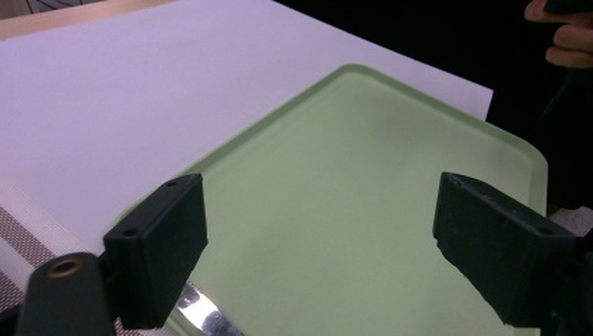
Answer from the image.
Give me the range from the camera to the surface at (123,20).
Roughly 42.8 cm from the viewpoint.
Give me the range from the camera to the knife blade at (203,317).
Roughly 18.2 cm from the viewpoint.
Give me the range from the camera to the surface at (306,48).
Roughly 47.7 cm from the viewpoint.
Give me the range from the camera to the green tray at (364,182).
Roughly 28.9 cm from the viewpoint.
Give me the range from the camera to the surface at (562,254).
Roughly 6.2 cm from the viewpoint.
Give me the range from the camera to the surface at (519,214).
Roughly 6.9 cm from the viewpoint.
